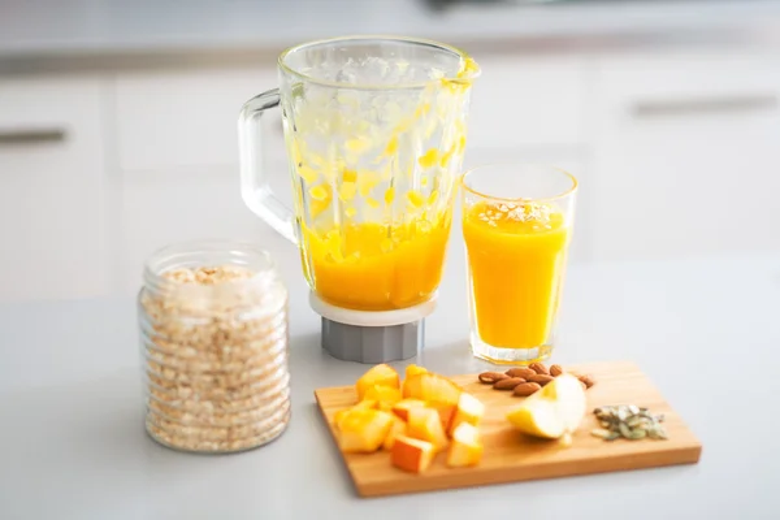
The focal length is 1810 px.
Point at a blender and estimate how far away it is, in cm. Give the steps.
Pixel: (367, 182)
Endpoints: (364, 37), (367, 362)
Size in pixels = sqrt((367 - 364)^2 + (362 - 37)^2) = 325 px
Actual size: about 24.5 cm
Distance = focal length * actual size / size in pixels = 1810 * 24.5 / 325 = 136.4 cm
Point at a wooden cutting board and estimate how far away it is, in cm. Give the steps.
Pixel: (528, 450)
Endpoints: (343, 458), (684, 424)
Size in pixels = sqrt((684 - 343)^2 + (458 - 424)^2) = 343 px
Actual size: about 23.1 cm
Distance = focal length * actual size / size in pixels = 1810 * 23.1 / 343 = 121.9 cm
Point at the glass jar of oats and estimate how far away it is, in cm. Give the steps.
Pixel: (213, 346)
Endpoints: (208, 242), (221, 450)
Size in pixels = sqrt((221 - 208)^2 + (450 - 242)^2) = 208 px
Actual size: about 14.0 cm
Distance = focal length * actual size / size in pixels = 1810 * 14.0 / 208 = 121.8 cm
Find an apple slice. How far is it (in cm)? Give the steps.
Pixel: (551, 410)
Endpoints: (516, 428), (584, 391)
Size in pixels = sqrt((584 - 516)^2 + (428 - 391)^2) = 77 px
Actual size: about 5.3 cm
Distance = focal length * actual size / size in pixels = 1810 * 5.3 / 77 = 124.6 cm
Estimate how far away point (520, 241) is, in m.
1.356
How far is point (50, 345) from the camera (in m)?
1.406
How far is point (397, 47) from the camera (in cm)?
139.5
